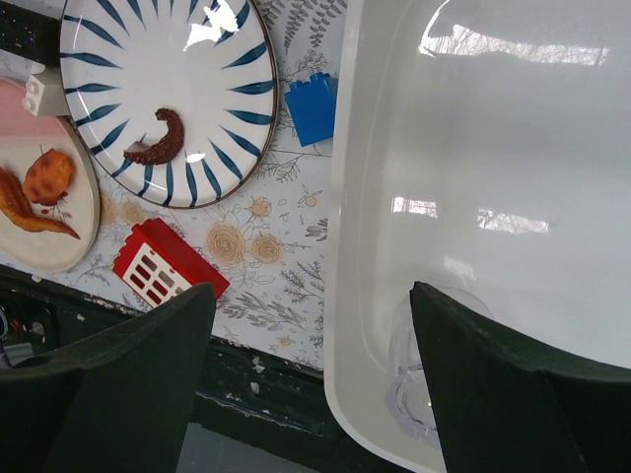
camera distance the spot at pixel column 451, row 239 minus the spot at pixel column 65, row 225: -12 centimetres
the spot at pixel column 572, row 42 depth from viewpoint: 23 centimetres
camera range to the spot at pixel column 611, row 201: 25 centimetres
